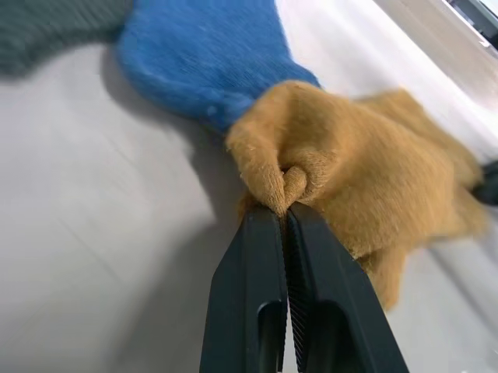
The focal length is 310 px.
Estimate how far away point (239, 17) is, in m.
0.16
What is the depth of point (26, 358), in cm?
6.6
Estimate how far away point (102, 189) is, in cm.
9.3
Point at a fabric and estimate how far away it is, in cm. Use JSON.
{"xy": [387, 179], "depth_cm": 10.6}
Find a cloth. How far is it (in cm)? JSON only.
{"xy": [49, 33], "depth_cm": 11.0}
